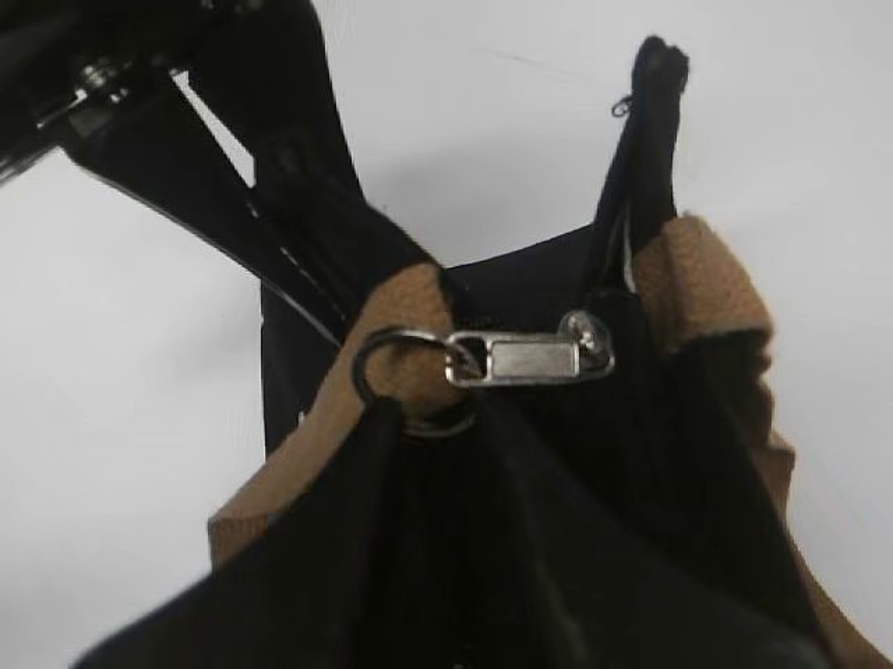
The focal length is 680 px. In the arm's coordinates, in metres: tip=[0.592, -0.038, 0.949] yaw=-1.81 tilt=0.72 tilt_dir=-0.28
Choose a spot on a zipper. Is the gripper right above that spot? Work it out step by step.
Zipper: pixel (525, 360)
Spot straight below the gripper: (443, 452)
Gap right in the image ≈ 0.013 m
Gap up in the image ≈ 0.014 m
Image right, in the arm's axes = (cos(yaw), sin(yaw)) = (cos(-1.81), sin(-1.81)) = (-0.237, -0.972)
Image up, in the arm's axes = (-sin(yaw), cos(yaw)) = (0.972, -0.237)
Move = gap right × image right + gap up × image up = 0.013 × (-0.237, -0.972) + 0.014 × (0.972, -0.237) = (0.011, -0.016) m
Target = tip + move = (0.592, -0.038) + (0.011, -0.016) = (0.603, -0.054) m
Length of the move = √(0.011² + (-0.016)²) = 0.019 m
Lined up (within 0.02 m)? 0.019 < 0.02, so yes
